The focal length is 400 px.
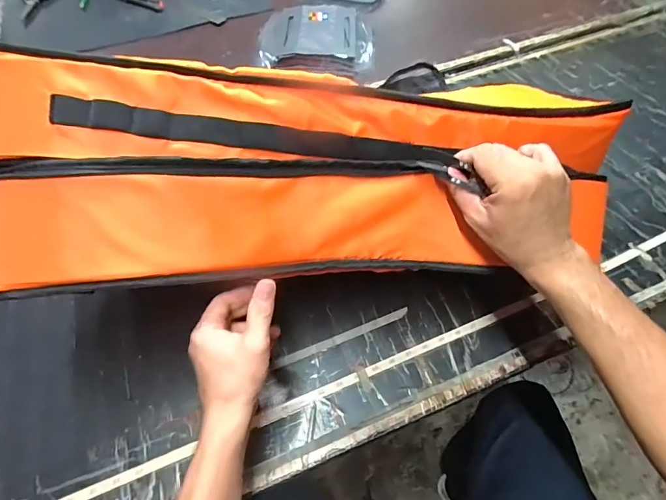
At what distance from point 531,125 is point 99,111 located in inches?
16.38

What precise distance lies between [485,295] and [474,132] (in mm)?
263

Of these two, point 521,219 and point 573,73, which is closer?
point 521,219

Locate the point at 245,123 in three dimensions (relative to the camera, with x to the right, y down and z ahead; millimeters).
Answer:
(-86, -124, 392)

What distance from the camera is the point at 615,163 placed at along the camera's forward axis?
719mm

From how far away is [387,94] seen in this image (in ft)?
1.339

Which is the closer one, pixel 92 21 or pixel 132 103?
pixel 132 103

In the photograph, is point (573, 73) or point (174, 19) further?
point (174, 19)

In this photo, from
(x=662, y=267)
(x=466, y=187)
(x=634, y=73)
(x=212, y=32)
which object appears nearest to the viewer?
(x=466, y=187)

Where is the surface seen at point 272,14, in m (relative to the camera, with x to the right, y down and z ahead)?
(-0.154, -0.596, 1.012)

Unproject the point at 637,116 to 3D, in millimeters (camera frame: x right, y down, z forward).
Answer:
(596, -262, 778)

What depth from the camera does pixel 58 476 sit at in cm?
46.8

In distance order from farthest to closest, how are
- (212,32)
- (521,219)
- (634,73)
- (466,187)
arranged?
(212,32) > (634,73) > (466,187) > (521,219)

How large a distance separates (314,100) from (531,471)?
586 millimetres

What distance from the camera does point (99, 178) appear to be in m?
0.359

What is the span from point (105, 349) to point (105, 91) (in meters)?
0.356

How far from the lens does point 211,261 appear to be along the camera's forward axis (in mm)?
393

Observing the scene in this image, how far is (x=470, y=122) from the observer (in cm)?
40.5

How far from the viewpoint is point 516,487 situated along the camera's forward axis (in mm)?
564

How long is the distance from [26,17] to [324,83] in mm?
1108

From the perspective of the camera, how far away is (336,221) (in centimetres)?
42.9

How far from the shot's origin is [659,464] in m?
0.318

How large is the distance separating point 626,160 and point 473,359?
503 millimetres
